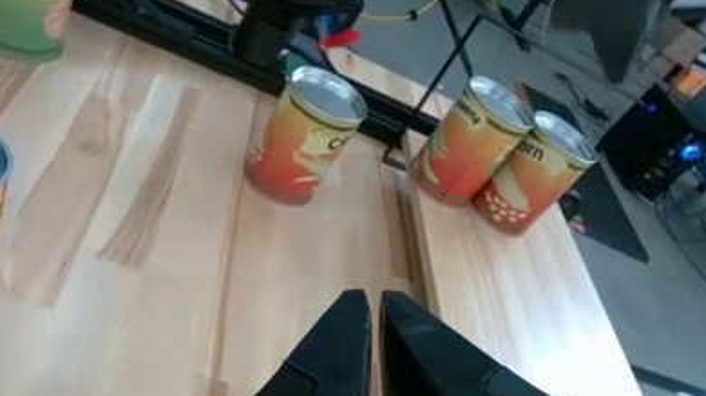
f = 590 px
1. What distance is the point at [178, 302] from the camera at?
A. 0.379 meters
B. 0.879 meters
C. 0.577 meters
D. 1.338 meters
A. 0.379 meters
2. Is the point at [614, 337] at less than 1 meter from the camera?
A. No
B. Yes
B. Yes
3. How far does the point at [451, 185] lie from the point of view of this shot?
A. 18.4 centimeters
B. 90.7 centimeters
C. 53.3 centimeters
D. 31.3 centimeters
C. 53.3 centimeters
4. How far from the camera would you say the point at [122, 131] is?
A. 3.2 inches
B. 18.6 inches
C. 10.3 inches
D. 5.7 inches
B. 18.6 inches
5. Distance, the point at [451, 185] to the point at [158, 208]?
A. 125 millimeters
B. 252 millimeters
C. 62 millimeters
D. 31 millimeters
B. 252 millimeters
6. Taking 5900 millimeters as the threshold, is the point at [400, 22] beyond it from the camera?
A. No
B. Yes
A. No
